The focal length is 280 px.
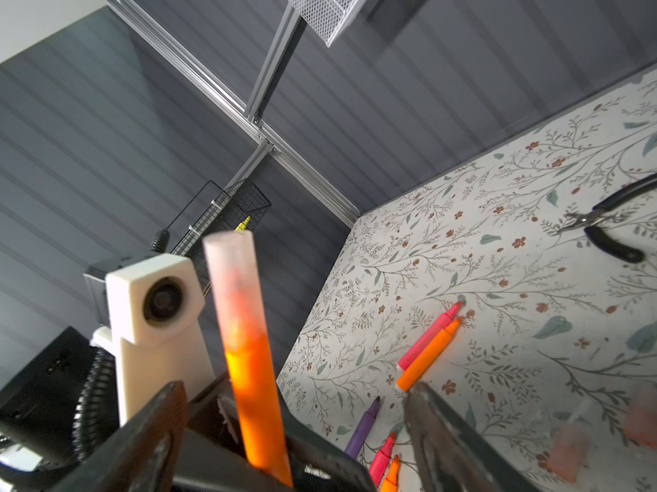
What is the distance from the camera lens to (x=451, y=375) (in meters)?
0.35

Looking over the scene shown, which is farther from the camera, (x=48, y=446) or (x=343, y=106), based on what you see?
(x=343, y=106)

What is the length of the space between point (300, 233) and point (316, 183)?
0.561ft

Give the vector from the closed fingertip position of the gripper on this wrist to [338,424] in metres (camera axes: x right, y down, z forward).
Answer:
(0.024, 0.213, 0.347)

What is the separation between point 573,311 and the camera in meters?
0.30

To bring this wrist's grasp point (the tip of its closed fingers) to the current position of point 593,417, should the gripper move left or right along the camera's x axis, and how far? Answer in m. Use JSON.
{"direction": "right", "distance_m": 0.218}

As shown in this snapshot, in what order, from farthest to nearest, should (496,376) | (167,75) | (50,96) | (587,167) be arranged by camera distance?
(167,75) → (50,96) → (587,167) → (496,376)

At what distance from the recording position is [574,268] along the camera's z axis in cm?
32.6

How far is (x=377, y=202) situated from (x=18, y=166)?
912 millimetres

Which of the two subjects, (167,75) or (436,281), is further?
(167,75)

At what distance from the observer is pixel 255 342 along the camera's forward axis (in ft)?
0.29

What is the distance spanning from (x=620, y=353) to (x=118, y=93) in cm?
100.6

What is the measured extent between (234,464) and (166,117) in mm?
855

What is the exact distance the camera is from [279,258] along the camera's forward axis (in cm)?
81.2

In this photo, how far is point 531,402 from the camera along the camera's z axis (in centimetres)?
28.1

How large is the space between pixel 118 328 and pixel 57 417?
0.09 m

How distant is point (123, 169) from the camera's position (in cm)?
63.6

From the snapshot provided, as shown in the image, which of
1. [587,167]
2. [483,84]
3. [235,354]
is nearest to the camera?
[235,354]

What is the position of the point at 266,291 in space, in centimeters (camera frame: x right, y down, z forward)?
(-18.2, 12.0, 76.9)

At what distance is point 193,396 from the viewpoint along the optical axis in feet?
0.48

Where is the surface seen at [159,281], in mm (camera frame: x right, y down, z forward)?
(-74, 14, 112)

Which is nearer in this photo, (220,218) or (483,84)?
(483,84)

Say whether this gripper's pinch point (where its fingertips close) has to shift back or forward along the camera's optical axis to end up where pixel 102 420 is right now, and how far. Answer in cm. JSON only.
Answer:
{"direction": "forward", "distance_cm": 5.3}

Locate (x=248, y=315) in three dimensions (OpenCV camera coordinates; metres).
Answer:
(-0.026, 0.020, 0.085)

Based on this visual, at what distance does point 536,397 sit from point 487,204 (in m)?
0.29

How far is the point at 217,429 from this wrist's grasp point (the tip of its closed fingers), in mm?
68

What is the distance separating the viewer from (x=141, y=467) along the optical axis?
0.210 feet
